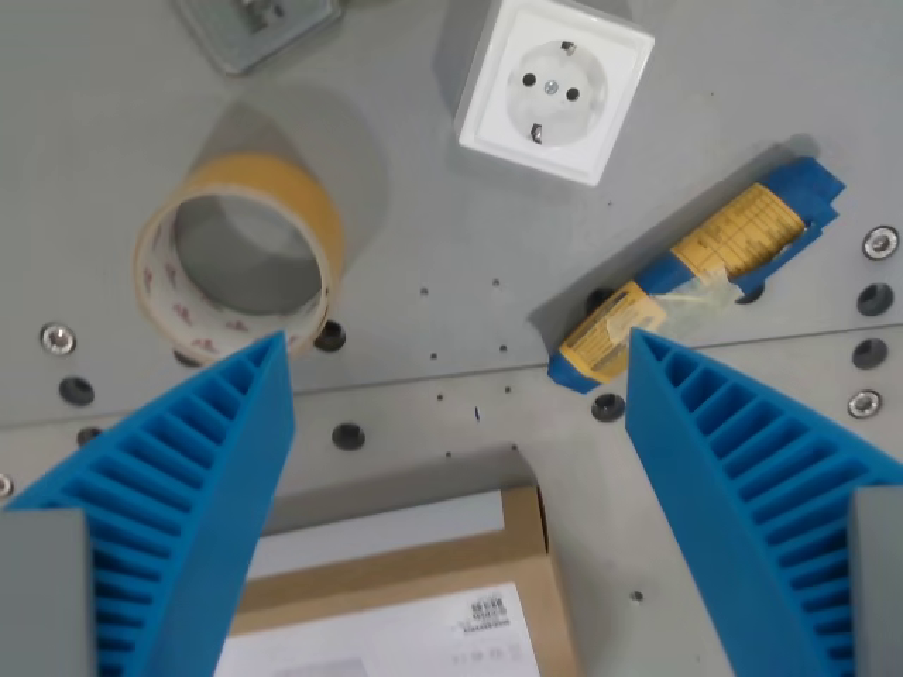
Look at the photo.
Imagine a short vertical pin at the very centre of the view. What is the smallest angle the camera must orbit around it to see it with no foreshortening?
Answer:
around 64 degrees
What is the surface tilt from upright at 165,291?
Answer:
around 1 degree
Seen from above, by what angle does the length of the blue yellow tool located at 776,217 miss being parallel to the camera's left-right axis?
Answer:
around 40 degrees
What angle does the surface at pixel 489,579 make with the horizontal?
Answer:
around 7 degrees
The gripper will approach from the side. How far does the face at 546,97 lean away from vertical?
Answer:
around 87 degrees
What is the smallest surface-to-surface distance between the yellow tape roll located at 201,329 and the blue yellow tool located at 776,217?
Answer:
around 0.11 m
